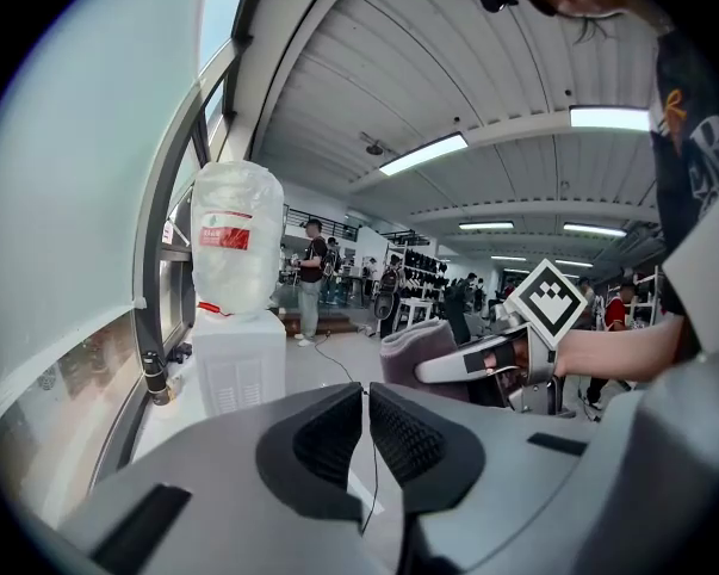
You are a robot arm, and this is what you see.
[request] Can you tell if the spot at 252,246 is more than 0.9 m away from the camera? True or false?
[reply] False
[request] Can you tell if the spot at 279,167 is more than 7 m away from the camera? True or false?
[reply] False
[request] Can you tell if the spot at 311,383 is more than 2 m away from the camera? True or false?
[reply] False
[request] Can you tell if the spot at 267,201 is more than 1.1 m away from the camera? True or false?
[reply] False
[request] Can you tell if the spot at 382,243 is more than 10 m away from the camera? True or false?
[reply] False
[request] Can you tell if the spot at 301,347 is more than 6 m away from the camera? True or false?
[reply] False
